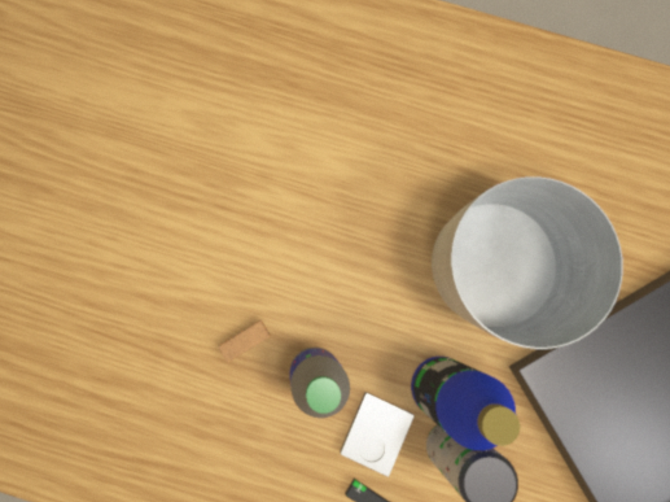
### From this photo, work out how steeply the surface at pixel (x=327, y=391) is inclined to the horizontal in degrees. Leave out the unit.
0

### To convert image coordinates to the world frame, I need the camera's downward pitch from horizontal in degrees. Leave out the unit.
84

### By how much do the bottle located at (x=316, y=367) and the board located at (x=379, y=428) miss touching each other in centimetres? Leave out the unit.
3.0

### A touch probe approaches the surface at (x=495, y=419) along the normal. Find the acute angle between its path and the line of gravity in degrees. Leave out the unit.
0

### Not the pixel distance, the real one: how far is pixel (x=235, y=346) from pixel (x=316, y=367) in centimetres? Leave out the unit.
12.2

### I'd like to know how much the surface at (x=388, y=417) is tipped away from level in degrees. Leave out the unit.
0

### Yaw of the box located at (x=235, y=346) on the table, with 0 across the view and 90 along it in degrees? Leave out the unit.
32

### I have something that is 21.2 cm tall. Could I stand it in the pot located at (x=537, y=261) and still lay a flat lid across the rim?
Nope

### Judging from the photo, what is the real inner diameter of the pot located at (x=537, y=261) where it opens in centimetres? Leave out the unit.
15.6

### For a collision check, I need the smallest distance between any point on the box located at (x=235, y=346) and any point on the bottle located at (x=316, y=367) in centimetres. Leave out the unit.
3.6

